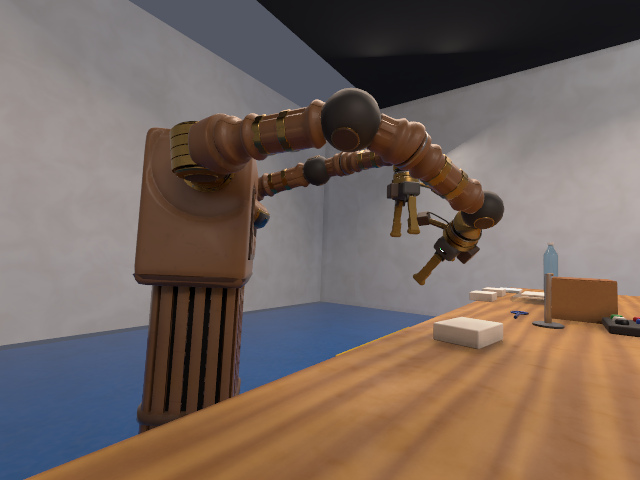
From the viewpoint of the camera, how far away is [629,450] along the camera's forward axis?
27.9 cm

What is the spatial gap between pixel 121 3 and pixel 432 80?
443.9 cm

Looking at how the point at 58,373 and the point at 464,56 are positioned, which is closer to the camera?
the point at 58,373

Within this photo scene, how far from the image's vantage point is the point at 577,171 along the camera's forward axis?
4477 mm

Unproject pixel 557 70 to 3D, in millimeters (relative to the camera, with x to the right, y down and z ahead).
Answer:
(3441, -2456, 4694)

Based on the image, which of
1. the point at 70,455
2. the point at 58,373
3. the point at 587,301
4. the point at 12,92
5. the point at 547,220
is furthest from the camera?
the point at 547,220

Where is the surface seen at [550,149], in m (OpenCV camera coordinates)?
(3.329, -1.307, 4.678)

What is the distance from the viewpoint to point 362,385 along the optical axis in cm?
40.3

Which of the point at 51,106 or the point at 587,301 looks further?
the point at 51,106

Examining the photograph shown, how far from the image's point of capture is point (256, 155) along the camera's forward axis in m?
0.57

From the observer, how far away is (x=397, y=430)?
0.30m

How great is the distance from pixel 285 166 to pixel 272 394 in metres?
5.94

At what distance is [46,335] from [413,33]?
5.47 m

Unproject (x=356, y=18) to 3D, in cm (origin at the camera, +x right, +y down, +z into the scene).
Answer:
(45.1, -273.8, 400.5)

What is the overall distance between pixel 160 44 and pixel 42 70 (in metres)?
1.45

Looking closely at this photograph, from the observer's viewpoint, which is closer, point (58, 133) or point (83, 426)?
point (83, 426)

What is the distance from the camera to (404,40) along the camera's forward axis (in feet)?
14.34

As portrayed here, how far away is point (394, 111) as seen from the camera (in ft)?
20.31

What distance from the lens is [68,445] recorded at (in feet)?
4.88

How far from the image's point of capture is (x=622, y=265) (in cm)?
414.0

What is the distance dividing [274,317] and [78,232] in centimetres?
266.0

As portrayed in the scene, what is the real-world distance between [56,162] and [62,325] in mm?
1674

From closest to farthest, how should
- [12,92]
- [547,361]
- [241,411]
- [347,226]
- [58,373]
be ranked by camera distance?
[241,411]
[547,361]
[58,373]
[12,92]
[347,226]
